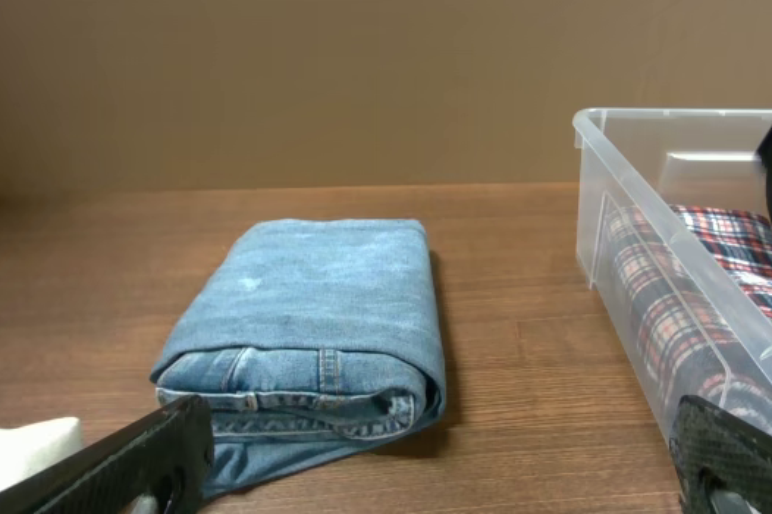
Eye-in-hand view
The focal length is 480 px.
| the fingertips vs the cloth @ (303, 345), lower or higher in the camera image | lower |
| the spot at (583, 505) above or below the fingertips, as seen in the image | below |
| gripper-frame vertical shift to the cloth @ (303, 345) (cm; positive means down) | 10 |
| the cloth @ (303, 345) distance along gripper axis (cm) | 16 |
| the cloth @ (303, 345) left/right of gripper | left |
